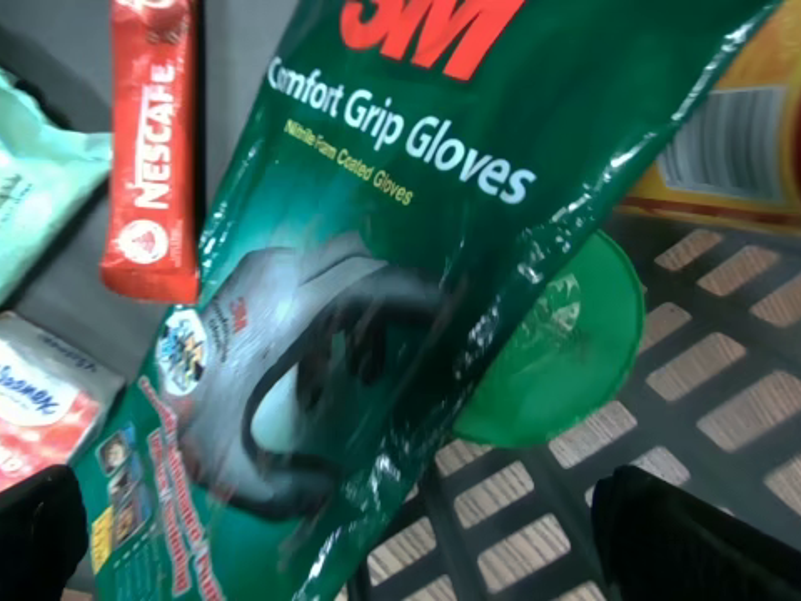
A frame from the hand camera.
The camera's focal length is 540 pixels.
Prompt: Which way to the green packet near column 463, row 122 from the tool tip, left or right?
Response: right

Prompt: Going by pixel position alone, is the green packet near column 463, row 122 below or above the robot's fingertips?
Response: above

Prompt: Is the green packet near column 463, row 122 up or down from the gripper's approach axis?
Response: up

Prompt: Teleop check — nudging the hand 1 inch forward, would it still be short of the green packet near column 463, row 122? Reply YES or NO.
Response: YES

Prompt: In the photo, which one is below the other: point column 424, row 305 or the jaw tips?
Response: the jaw tips

